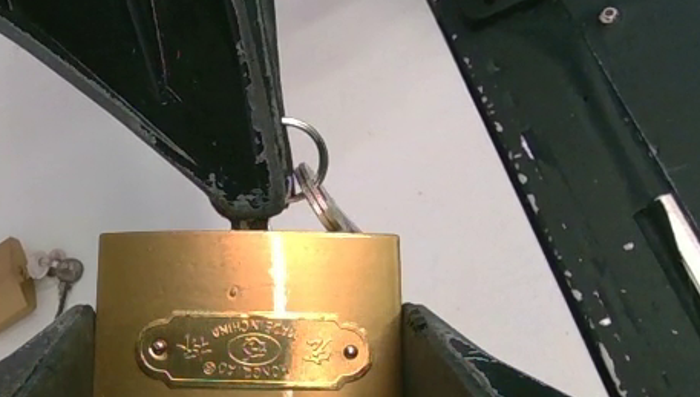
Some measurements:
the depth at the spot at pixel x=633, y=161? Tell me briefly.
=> Somewhere near 351 millimeters.
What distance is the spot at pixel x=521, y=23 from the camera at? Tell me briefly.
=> Around 399 millimeters.
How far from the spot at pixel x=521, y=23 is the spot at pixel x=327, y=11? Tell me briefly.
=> Around 124 millimeters.
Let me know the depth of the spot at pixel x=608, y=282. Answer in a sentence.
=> It's about 330 millimeters away.
